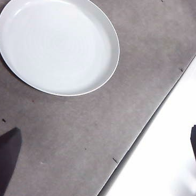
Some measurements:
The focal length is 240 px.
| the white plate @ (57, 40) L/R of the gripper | left |
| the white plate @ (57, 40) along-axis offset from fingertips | 27 centimeters |
